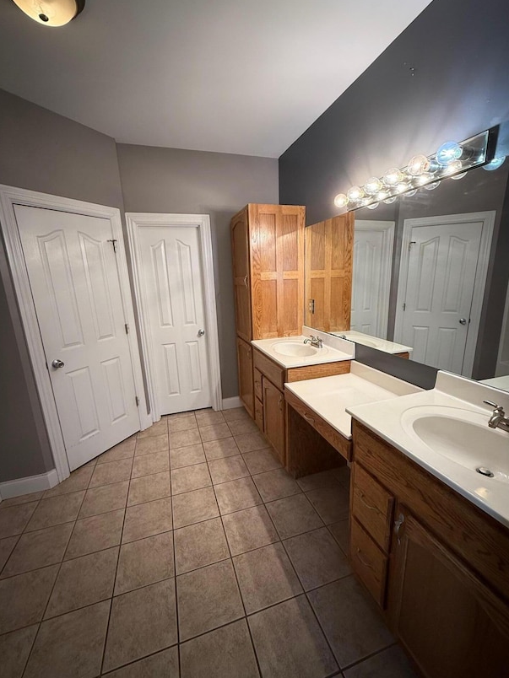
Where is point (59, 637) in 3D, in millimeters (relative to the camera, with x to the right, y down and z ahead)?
(-806, 1239, 1162)

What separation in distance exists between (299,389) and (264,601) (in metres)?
1.02

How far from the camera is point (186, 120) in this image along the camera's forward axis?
210cm

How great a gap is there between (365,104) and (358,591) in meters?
2.60

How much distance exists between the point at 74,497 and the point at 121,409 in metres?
0.75

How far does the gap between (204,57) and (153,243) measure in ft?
4.77

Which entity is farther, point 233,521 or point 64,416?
point 64,416

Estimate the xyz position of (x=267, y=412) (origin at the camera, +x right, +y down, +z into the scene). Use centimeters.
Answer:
(10, 59, 224)

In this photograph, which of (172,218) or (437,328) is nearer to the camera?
(437,328)

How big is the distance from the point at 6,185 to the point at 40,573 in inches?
85.7

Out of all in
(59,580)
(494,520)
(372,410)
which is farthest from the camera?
(59,580)

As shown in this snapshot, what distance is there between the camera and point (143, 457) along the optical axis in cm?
233

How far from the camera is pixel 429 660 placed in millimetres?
892

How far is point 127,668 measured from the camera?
1052 mm

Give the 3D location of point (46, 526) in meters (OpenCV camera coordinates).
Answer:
(-1.26, 1.14, 1.71)

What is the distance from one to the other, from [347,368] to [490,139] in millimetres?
1344

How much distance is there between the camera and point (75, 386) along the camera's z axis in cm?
217

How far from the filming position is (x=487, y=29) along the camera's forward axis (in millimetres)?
1044

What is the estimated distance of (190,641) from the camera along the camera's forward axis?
113 cm

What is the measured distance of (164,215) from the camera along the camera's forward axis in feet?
8.48

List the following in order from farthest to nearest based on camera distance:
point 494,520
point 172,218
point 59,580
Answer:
point 172,218, point 59,580, point 494,520

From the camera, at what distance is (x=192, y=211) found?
2.67 m

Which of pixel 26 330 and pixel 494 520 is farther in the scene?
pixel 26 330
